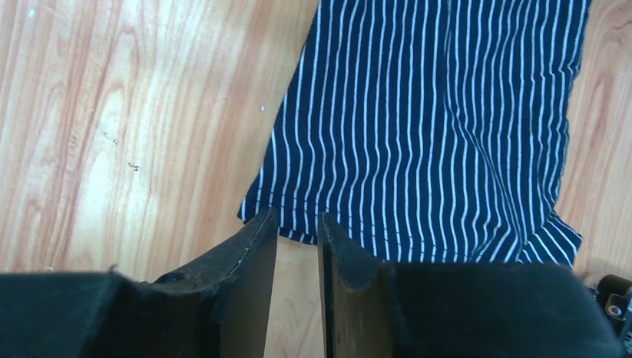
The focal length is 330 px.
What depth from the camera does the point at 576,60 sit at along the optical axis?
20.9cm

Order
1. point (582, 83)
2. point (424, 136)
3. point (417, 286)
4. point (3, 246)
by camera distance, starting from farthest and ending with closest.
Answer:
point (582, 83) → point (424, 136) → point (3, 246) → point (417, 286)

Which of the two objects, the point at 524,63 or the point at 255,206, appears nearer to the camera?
the point at 255,206

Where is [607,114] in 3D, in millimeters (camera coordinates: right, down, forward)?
(204, -46, 233)

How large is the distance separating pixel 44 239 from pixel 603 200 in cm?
34.3

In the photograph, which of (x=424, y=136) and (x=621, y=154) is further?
(x=621, y=154)

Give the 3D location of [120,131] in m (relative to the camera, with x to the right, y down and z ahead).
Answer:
(-0.087, -0.021, 0.143)

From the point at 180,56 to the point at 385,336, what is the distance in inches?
5.87

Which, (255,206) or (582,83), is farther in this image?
(582,83)

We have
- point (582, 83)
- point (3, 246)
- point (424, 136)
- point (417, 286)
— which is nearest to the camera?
point (417, 286)

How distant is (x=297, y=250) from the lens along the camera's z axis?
0.175 meters

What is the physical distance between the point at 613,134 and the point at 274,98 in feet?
0.804

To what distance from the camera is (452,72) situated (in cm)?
18.5

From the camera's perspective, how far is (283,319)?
0.581 ft

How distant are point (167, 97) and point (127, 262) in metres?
0.078

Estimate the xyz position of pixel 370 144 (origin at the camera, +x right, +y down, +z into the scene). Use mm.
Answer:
(29, -18, 175)

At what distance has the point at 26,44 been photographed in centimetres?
12.9

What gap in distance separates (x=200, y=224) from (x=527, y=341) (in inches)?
5.86

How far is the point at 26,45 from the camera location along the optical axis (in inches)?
5.08

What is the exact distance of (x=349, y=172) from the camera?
0.568 feet

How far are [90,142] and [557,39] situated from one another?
264 mm

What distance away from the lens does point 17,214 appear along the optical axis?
0.135 m

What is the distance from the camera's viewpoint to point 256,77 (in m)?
0.158
